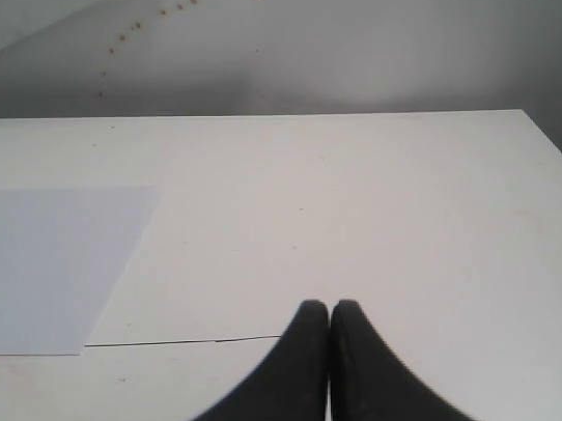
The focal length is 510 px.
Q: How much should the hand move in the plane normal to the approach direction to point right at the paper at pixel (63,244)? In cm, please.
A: left 21.9; down 10.1
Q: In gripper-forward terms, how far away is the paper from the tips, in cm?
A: 30.7
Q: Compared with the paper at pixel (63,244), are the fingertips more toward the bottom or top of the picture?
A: bottom
